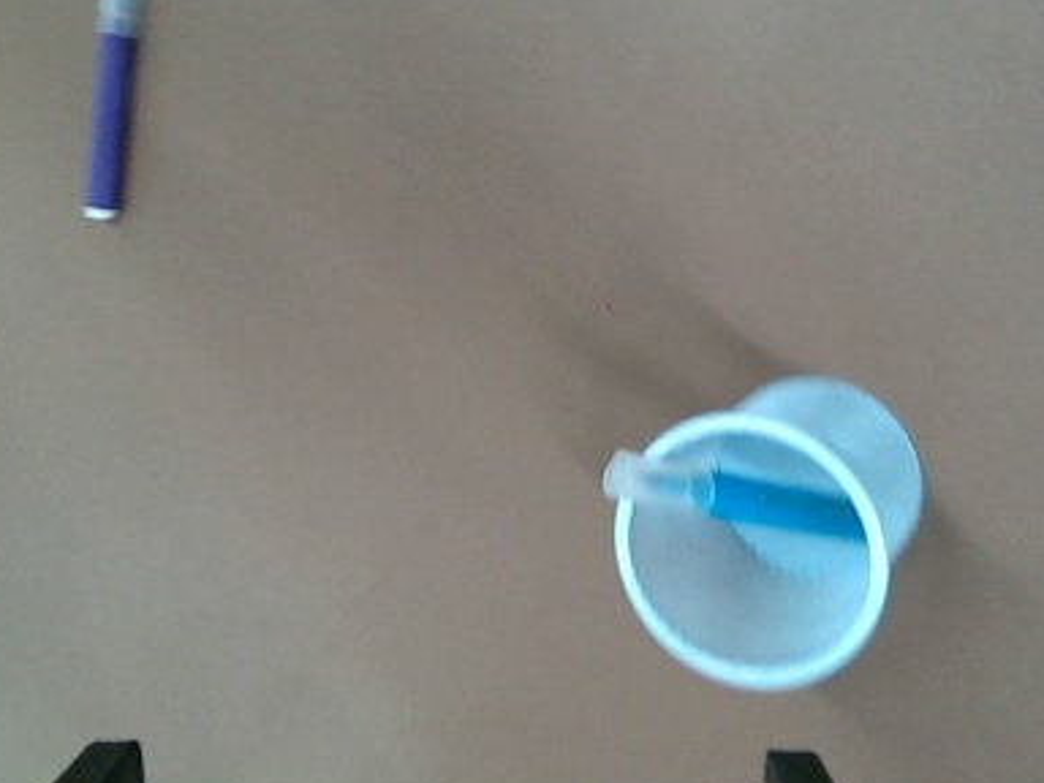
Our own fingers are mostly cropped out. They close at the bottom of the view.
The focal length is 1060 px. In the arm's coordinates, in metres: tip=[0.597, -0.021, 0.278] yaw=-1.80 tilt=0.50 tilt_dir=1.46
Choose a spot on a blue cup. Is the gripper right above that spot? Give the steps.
Blue cup: pixel (749, 662)
Going straight down, the gripper lands at: (843, 429)
Offset right in the picture ≈ -0.010 m
Offset up in the picture ≈ -0.063 m
Picture right, in the arm's axes = (cos(yaw), sin(yaw)) = (cos(-1.80), sin(-1.80)) = (-0.227, -0.974)
Picture up, in the arm's axes = (-sin(yaw), cos(yaw)) = (0.974, -0.227)
Move = offset right · picture right + offset up · picture up = -0.010 · (-0.227, -0.974) + (-0.063) · (0.974, -0.227) = (-0.059, 0.024) m
Target = tip + move = (0.597, -0.021) + (-0.059, 0.024) = (0.538, 0.003) m
Length of the move = √((-0.059)² + 0.024²) = 0.064 m
Lined up (within 0.02 m)? 0.064 ≥ 0.02, so no
